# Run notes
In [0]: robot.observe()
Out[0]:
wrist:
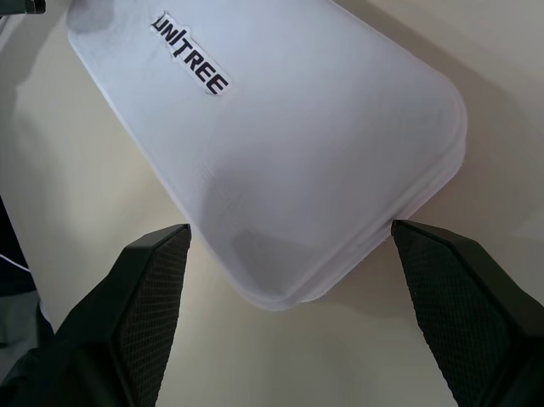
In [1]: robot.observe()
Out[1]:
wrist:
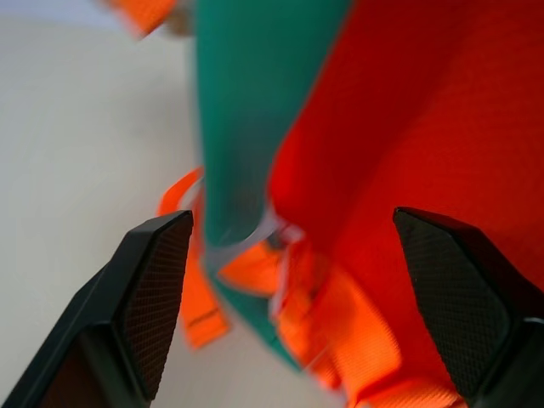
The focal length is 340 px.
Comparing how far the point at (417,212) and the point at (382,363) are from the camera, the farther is the point at (382,363).
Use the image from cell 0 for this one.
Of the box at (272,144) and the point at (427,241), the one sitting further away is the box at (272,144).
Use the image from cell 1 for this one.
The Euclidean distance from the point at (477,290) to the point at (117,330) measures 68 millimeters.
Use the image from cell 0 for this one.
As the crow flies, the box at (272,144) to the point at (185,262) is 44 millimeters.
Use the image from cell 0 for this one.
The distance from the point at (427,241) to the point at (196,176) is 71 millimeters.
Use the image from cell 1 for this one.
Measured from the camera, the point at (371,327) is 135 millimeters away.
